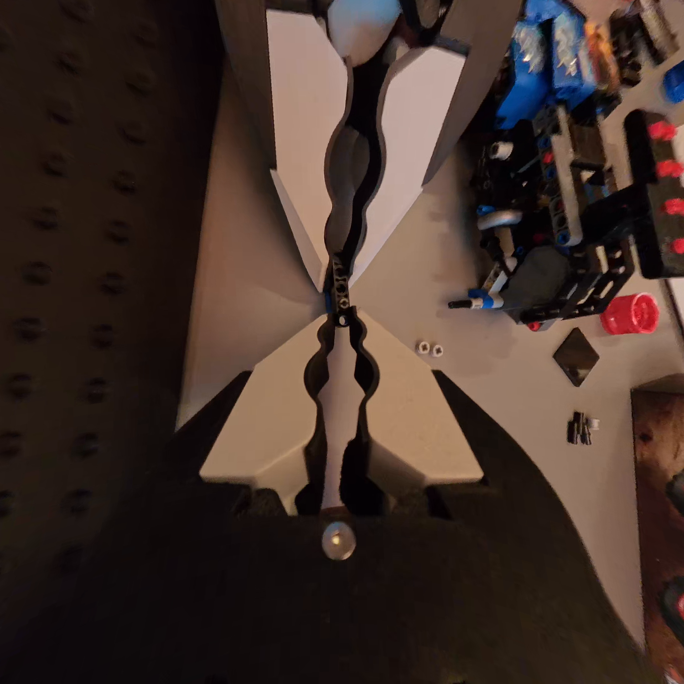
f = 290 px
nearest to cam (the spot at (68, 284)|the spot at (238, 48)): The spot at (238, 48).
depth of the spot at (239, 299): 15.0 cm.
the spot at (159, 332) depth (from camera): 12.7 cm.
Euclidean distance the spot at (159, 332) to the spot at (471, 581): 13.6 cm.
z offset the spot at (162, 108) from the spot at (471, 581): 8.0 cm.
the spot at (238, 48) ↔ the spot at (68, 284) distance: 10.4 cm.
the spot at (103, 451) range from camera: 11.5 cm.
Euclidean the spot at (103, 451)–the spot at (239, 299): 8.6 cm.
